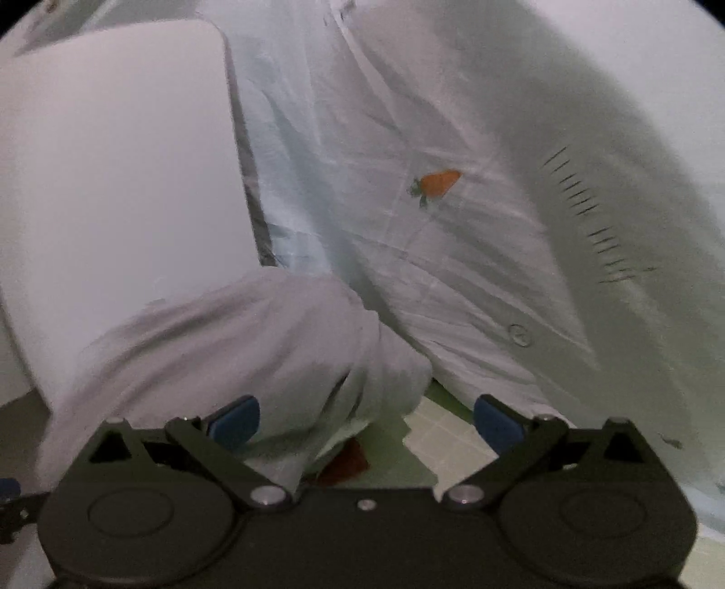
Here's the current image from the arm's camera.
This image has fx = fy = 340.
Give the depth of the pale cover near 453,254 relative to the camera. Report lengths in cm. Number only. 39.4
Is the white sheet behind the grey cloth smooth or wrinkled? Wrinkled
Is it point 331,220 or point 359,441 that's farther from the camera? point 331,220
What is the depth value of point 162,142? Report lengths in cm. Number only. 34.9
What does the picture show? A black two-fingered gripper with blue pads faces a draped grey cloth, with a pale panel on the left and a wrinkled white sheet bearing an orange motif behind.
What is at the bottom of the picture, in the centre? It is a black robot gripper with two blue-padded fingers.
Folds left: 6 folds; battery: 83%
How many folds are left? There are 6 folds left.
